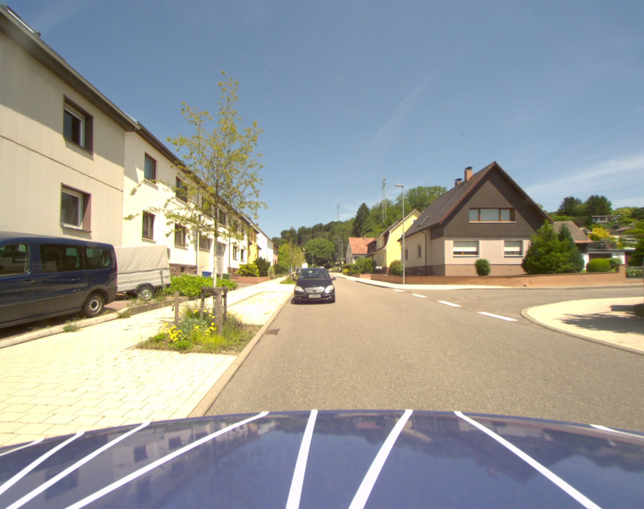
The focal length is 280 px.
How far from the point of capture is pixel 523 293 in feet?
49.4

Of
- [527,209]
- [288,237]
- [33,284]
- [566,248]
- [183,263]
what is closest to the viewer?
[33,284]

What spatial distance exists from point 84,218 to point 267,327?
25.8 ft

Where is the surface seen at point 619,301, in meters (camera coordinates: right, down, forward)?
(11.87, 1.91, 11.37)

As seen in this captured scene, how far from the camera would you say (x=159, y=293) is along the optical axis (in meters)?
10.5

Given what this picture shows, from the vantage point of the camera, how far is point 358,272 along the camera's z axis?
5151cm

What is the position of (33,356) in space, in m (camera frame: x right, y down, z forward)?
(-4.95, 1.75, 4.58)

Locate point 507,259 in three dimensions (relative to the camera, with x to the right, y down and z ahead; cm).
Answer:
(1562, 49, 2401)

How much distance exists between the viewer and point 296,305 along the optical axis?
473 inches

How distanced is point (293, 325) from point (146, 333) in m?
3.73

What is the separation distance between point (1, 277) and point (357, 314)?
869cm

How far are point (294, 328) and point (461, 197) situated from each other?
2210 cm

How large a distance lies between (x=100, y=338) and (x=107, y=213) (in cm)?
690

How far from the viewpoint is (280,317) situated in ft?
30.2

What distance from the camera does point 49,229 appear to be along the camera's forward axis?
27.1 feet

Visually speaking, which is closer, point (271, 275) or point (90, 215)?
point (90, 215)

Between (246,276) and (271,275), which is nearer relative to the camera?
(246,276)

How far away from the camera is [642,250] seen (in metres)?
6.63

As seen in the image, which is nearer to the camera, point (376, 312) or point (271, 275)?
point (376, 312)

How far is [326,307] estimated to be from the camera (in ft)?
37.2

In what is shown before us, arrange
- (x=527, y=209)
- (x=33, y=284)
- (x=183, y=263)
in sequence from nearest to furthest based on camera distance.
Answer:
1. (x=33, y=284)
2. (x=183, y=263)
3. (x=527, y=209)

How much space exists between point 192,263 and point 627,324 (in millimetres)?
20016

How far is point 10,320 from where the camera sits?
4.77 meters
